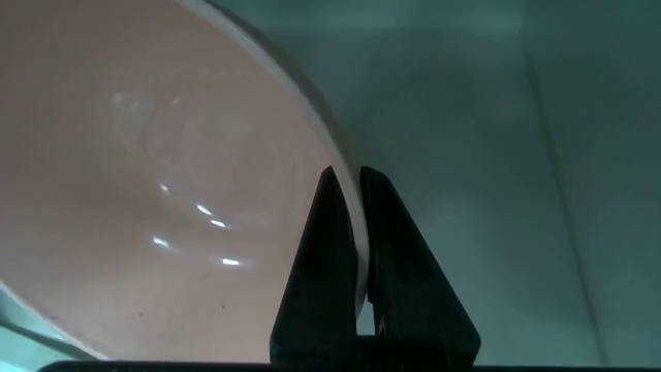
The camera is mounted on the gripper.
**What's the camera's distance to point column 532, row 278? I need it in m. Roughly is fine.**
0.24 m

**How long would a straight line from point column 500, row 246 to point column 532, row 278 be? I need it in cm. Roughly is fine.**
3 cm

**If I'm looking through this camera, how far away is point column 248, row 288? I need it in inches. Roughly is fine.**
6 in

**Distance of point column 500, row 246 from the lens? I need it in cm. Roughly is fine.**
26 cm

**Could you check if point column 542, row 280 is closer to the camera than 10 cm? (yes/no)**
no

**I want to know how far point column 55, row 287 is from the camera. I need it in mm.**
153 mm

